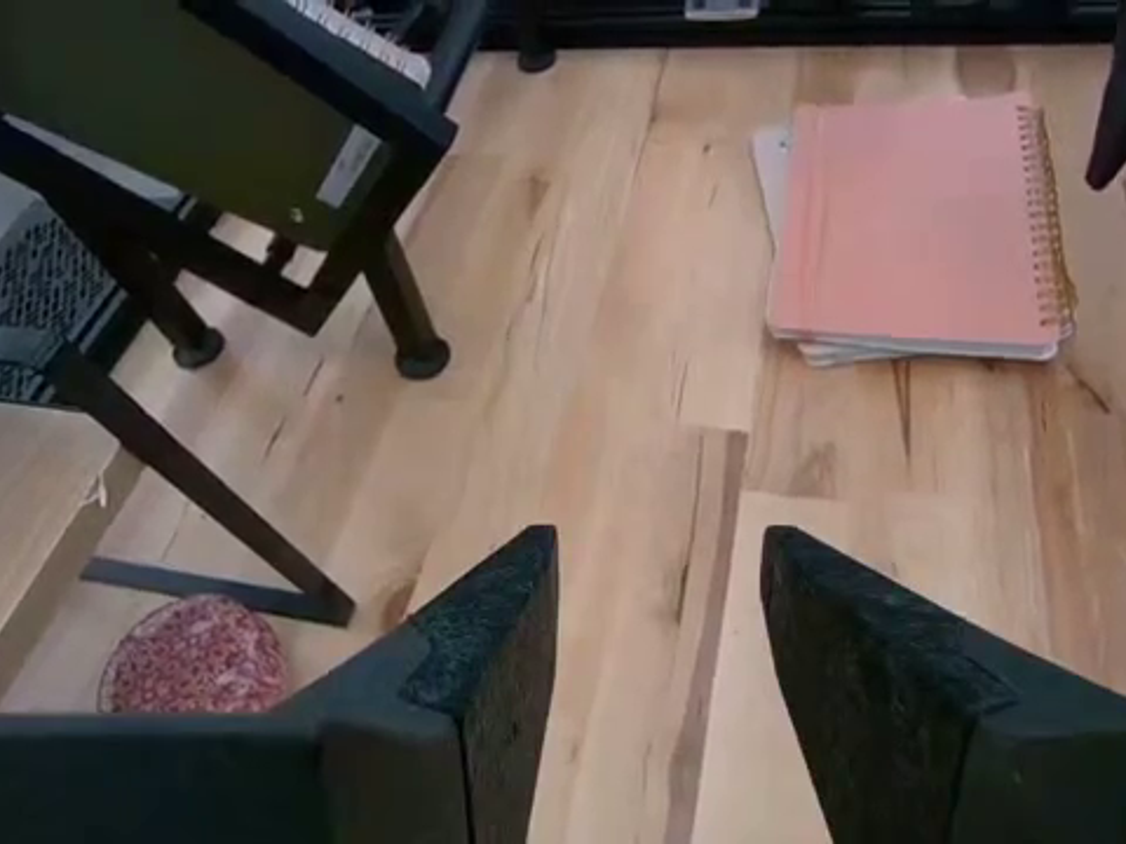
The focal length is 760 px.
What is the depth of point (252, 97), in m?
0.316
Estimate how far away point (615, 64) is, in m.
0.538
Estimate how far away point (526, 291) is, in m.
0.422
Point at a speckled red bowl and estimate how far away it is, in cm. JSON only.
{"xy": [198, 659], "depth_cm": 27.8}
